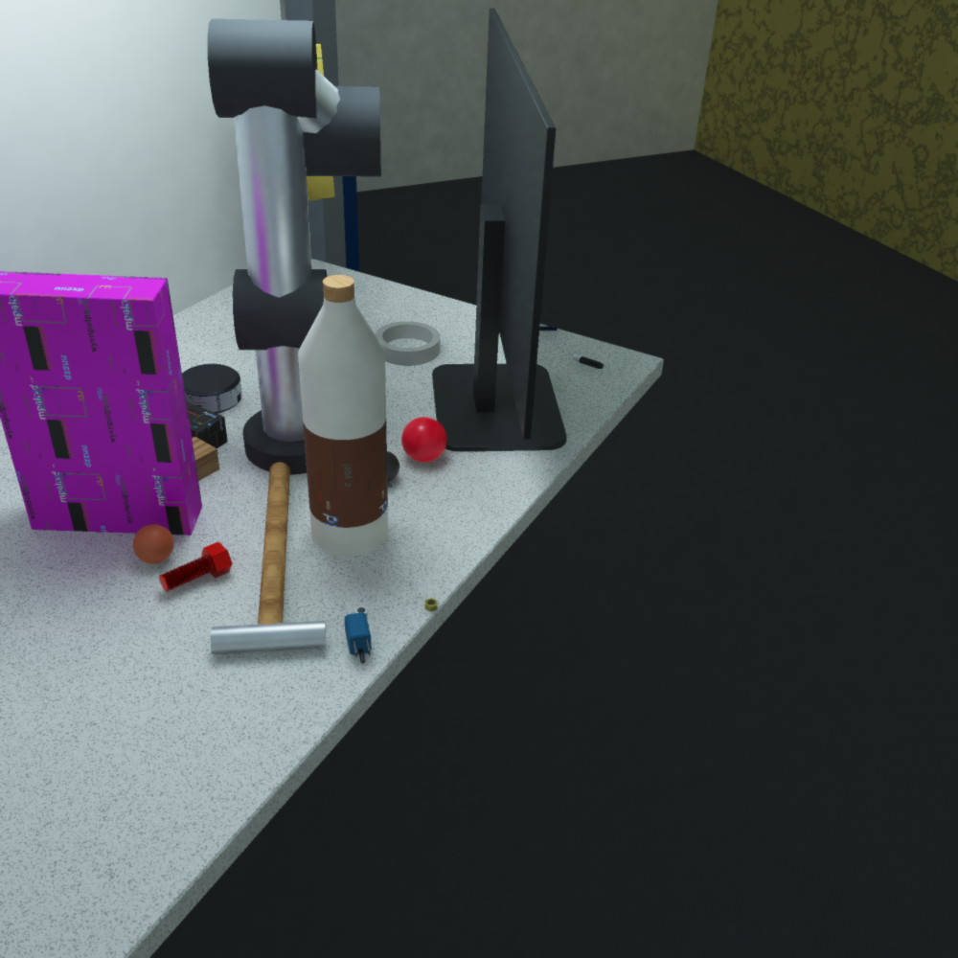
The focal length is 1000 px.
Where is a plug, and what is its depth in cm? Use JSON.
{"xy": [357, 635], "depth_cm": 98.0}
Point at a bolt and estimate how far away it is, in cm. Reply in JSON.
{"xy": [201, 566], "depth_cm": 106.3}
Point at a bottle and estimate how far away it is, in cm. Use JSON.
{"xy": [345, 424], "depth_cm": 101.8}
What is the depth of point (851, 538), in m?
2.494
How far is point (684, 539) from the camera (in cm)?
246.5
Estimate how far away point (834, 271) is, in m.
3.856
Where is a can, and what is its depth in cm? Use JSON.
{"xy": [213, 387], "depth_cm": 133.6}
